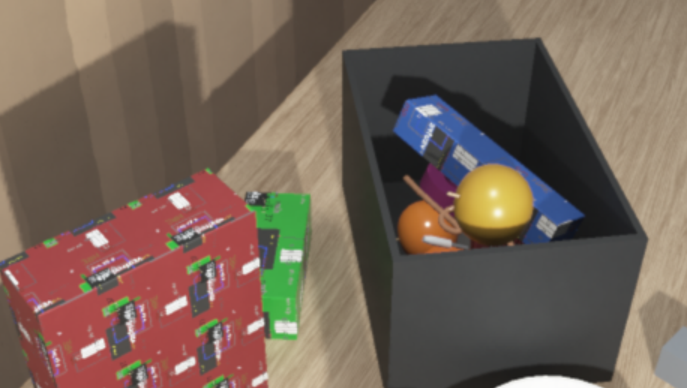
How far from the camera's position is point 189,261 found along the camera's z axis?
2.380ft

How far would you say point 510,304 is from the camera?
2.616 feet

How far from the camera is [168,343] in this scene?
758mm

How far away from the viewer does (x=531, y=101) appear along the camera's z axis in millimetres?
1025

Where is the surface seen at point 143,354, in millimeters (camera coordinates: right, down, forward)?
(-146, 118, 746)

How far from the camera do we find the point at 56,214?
45.88 inches

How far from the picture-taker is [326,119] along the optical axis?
1180 mm

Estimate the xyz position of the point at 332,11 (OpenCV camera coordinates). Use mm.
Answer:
(-19, -315, 1731)

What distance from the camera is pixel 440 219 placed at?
2.926 ft

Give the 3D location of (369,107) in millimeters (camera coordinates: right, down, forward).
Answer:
(27, -88, 1018)

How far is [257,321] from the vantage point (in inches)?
31.99

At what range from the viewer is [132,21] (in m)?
1.20
